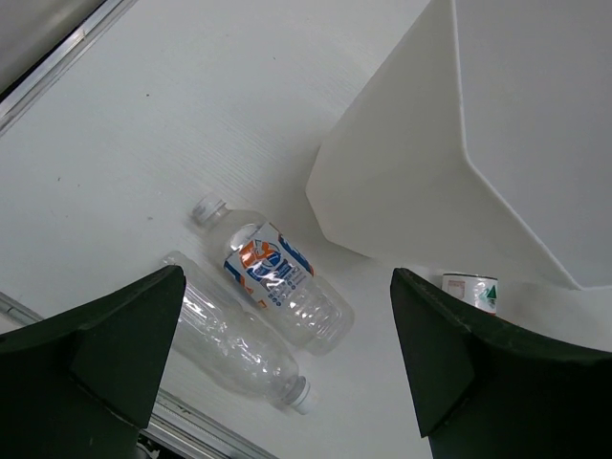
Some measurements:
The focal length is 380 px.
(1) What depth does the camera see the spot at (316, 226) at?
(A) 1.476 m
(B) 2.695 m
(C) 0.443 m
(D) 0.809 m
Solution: C
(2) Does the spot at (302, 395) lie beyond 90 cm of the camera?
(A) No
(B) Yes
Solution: A
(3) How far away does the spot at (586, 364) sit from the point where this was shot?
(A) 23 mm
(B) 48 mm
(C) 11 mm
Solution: B
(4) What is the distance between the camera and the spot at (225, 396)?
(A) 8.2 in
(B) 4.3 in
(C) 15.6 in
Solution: C
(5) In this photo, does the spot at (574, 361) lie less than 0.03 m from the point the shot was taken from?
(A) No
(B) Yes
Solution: A
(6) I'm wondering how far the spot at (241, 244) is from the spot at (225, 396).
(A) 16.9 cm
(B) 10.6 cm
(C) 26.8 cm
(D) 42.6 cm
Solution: A
